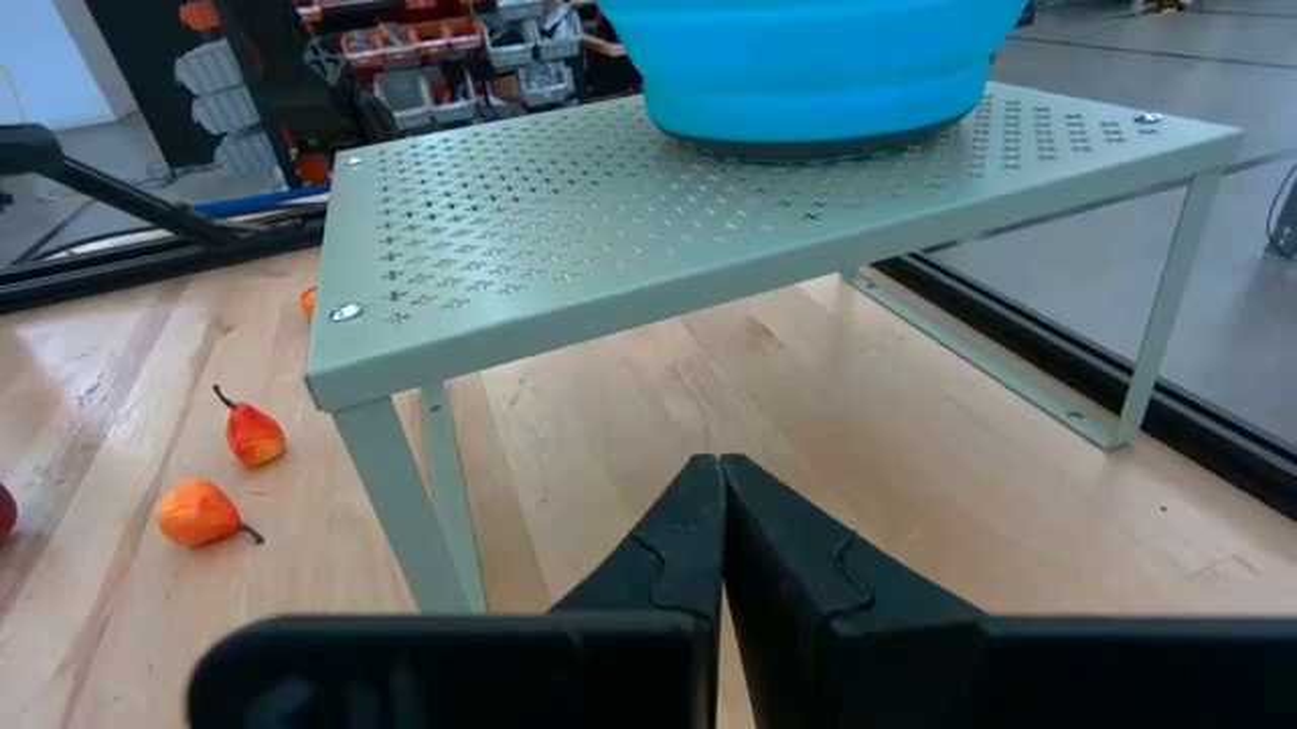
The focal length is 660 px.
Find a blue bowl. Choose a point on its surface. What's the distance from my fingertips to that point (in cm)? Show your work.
Where the fingertips would meet: at (714, 479), depth ≈ 10.9 cm
Blue bowl: at (821, 73), depth ≈ 21.7 cm
Forward = object depth - fingertip depth = 21.7 - 10.9 = 10.8 cm
Right of the fingertips ≈ 4.6 cm
Down from the fingertips ≈ -11.7 cm
Distance = √(forward² + right² + down²) = √(10.8² + 4.6² + (-11.7)²) = 16.6 cm
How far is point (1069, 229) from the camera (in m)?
2.497
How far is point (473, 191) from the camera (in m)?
0.262
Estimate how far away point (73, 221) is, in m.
3.379
